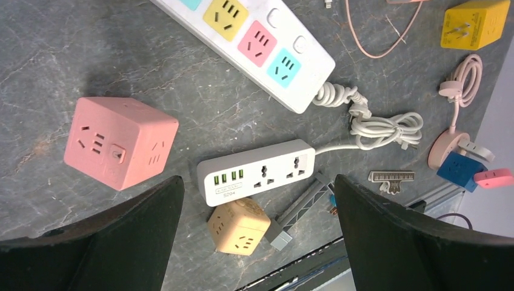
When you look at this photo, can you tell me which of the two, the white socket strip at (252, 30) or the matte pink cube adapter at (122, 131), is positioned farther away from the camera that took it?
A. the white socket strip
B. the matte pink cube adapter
A.
